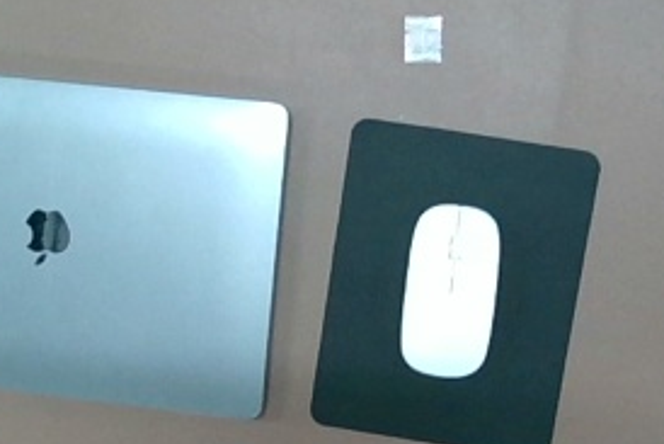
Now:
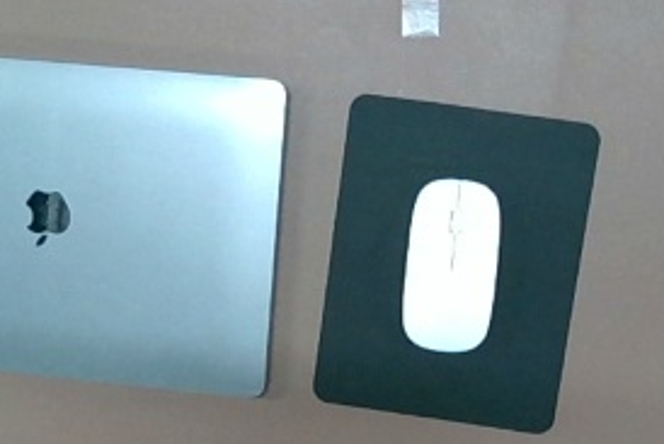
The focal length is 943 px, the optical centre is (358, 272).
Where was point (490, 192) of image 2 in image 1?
[490, 218]
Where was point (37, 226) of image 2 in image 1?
[36, 245]
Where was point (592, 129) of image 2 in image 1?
[592, 157]
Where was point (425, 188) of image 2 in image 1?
[425, 213]
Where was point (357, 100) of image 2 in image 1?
[358, 124]
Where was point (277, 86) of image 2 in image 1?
[279, 109]
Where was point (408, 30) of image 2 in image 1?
[410, 56]
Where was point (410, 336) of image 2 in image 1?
[408, 360]
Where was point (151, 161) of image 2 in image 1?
[152, 182]
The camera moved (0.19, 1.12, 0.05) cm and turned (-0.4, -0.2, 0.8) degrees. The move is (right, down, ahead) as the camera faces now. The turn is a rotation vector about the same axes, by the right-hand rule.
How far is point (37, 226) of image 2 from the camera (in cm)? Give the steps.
Same point in image 1: (36, 245)
Lens distortion: small
With the camera's turn undone = (36, 245) rotated by (0.4, 0.2, -0.8) degrees = (39, 243)
Disparity in y = 243 − 226 = 17 px
Pixels from centre = 243 − 272 = -29 px
Depth = (focal length × move down − pixels from centre × move ahead) / disparity = (943 × 1.12 − (-29) × 0.05) / 17 = (1056.16 − (-1.45)) / 17 = 1057.61 / 17 = 62.2 cm
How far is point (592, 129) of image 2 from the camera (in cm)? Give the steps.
Same point in image 1: (592, 157)
Lens distortion: small
With the camera's turn undone = (592, 157) rotated by (0.4, 0.2, -0.8) degrees = (594, 147)
Disparity in y = 147 − 129 = 18 px
Pixels from centre = 147 − 272 = -125 px
Depth = (focal length × move down − pixels from centre × move ahead) / disparity = (943 × 1.12 − (-125) × 0.05) / 18 = (1056.16 − (-6.25)) / 18 = 1062.41 / 18 = 59.0 cm
